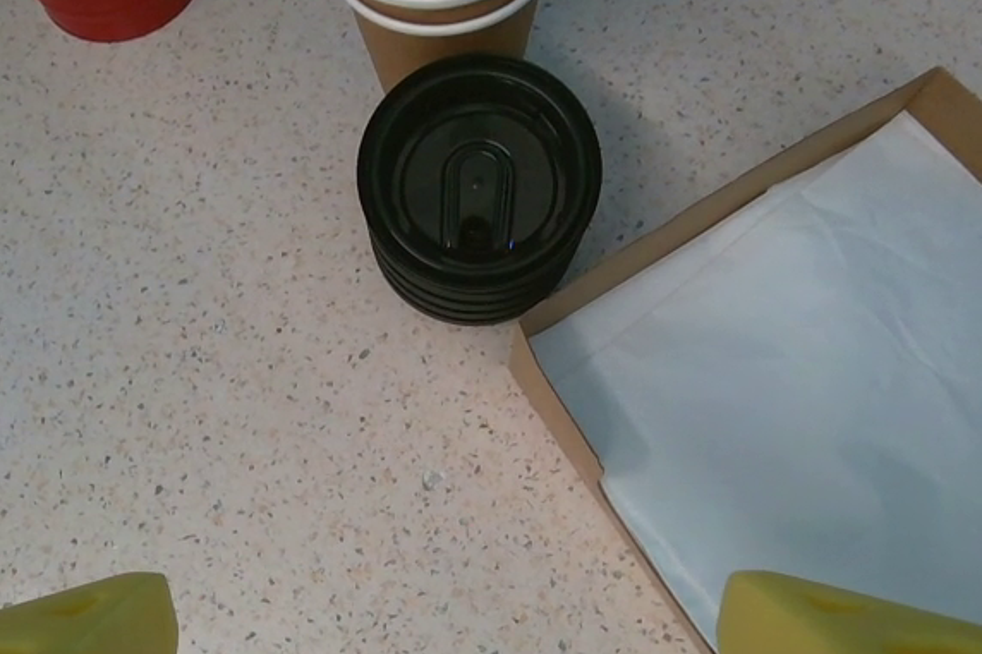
1. If the shallow cardboard box @ (934, 98) were pushed directly toward the centre of the photo, which way would it move in the image, left or right? Return JSON.
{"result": "left"}
2. If the shallow cardboard box @ (934, 98) were pushed directly toward the centre of the photo, which way would it move in the image, right or left? Return JSON.
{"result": "left"}
